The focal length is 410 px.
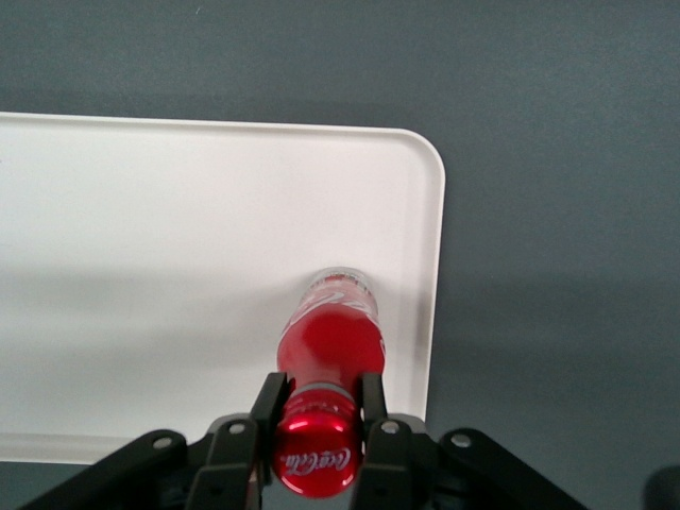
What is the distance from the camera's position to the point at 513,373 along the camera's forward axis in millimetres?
323

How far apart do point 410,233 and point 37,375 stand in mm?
313

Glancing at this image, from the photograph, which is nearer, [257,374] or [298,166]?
[298,166]

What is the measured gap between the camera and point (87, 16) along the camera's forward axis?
0.910ft

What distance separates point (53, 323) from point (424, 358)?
0.288 metres

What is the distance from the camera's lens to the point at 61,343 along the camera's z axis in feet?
1.037

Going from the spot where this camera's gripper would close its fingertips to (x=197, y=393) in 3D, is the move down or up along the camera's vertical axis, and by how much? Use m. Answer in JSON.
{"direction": "down", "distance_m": 0.057}

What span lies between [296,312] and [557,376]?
23.6cm

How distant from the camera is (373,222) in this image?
300 millimetres

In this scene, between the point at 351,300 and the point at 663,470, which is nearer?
the point at 351,300

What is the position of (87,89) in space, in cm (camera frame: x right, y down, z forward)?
(-18.2, -11.7, 28.6)

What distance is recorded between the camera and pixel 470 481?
0.091 m

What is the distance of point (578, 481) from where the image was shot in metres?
0.340

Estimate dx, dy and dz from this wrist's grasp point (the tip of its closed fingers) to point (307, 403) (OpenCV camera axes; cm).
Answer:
(-0.2, -0.8, -3.0)

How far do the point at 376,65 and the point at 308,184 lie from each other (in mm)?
95

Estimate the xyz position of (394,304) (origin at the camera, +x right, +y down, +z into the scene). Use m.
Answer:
(0.038, 0.037, 0.311)

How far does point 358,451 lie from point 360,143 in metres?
0.218

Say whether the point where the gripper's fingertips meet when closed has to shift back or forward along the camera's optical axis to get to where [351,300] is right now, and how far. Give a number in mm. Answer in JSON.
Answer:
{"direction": "forward", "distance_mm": 59}

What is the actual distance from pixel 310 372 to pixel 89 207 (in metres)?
0.242

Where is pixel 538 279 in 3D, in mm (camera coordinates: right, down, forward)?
(147, 19, 310)

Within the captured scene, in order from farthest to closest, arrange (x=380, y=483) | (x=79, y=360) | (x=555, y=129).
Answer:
(x=79, y=360)
(x=555, y=129)
(x=380, y=483)

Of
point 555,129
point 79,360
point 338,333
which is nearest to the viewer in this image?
point 338,333

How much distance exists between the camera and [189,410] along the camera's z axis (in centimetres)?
32.6

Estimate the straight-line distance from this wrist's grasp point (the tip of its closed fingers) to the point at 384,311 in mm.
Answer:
163

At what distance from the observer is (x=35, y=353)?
0.317m

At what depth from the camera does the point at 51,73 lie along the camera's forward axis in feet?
0.931

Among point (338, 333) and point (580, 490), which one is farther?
point (580, 490)
